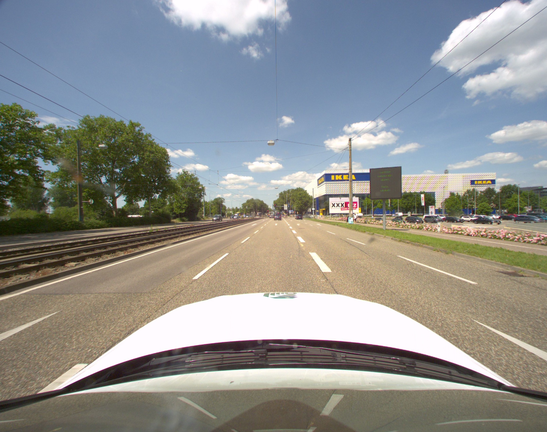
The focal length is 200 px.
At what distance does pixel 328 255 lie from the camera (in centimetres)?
744

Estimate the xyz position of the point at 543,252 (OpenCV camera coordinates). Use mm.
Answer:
(9621, 1352, 7412)

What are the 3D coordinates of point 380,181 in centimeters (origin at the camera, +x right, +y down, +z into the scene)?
(887, -284, 1758)

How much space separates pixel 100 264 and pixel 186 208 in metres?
57.6

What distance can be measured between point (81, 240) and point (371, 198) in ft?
69.3

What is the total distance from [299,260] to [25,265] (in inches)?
350

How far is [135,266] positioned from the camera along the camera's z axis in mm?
6245

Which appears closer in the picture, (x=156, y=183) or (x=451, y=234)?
(x=451, y=234)

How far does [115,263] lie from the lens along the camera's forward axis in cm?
669

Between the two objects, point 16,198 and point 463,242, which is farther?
point 16,198

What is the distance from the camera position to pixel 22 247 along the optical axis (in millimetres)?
9986

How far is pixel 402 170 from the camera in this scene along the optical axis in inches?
666

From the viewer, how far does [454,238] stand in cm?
1178

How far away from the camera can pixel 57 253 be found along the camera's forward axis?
8.30 metres

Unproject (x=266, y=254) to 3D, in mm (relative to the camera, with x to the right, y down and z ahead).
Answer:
(-396, 1496, 7765)

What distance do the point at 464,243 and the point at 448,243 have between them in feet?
2.21

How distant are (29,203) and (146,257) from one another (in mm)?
23269

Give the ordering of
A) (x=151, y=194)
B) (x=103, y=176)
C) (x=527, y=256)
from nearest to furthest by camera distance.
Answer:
1. (x=527, y=256)
2. (x=103, y=176)
3. (x=151, y=194)

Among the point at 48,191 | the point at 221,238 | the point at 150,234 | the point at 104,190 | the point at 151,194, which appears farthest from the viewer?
the point at 151,194

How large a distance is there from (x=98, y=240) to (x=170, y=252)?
8.26 meters

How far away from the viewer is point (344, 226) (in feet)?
81.1

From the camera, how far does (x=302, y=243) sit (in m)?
10.5

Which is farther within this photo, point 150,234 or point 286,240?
point 150,234
